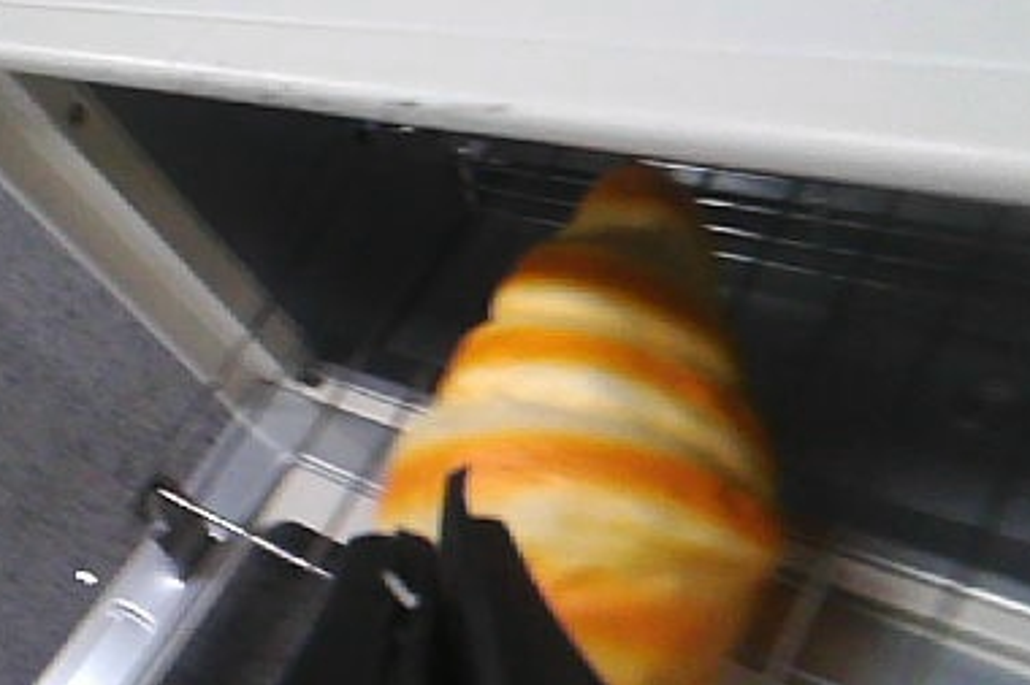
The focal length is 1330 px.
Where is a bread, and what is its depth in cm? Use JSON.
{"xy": [597, 421], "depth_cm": 24.5}
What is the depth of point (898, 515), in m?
0.302
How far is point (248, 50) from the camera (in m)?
0.220
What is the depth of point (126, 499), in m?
0.466
